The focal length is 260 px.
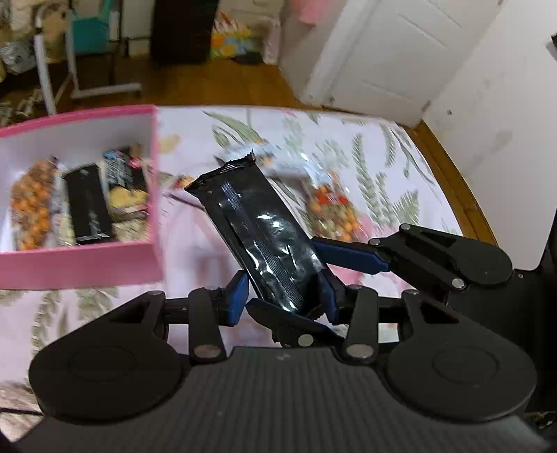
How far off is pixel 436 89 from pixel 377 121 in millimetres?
1254

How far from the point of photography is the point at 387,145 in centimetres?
59.1

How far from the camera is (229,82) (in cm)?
132.6

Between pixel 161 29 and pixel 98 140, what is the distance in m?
1.211

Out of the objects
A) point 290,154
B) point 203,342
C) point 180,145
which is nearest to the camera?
point 203,342

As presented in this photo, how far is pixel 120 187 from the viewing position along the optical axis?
0.926ft

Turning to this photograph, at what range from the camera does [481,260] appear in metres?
0.121

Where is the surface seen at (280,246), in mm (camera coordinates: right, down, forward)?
(-1, 19, 159)

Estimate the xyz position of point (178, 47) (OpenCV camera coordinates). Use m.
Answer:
(-0.586, -0.950, 1.170)

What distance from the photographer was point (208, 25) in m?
1.119

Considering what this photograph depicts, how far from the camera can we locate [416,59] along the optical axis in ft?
3.920

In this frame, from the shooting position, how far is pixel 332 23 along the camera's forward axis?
1.005 metres

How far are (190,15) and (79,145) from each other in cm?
121.7

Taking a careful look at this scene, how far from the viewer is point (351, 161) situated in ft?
1.661

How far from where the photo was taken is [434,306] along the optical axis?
75 mm

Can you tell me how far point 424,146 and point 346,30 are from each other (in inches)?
41.54

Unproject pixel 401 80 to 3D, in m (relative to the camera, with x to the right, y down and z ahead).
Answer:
(0.743, -0.833, 1.338)

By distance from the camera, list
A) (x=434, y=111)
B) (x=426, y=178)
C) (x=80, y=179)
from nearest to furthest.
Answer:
(x=80, y=179), (x=426, y=178), (x=434, y=111)

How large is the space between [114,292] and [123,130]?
217 millimetres

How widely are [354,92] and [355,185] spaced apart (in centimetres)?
116.3

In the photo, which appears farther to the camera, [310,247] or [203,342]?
[310,247]

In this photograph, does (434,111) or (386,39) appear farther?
(434,111)

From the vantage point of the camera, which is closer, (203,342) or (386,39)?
(203,342)
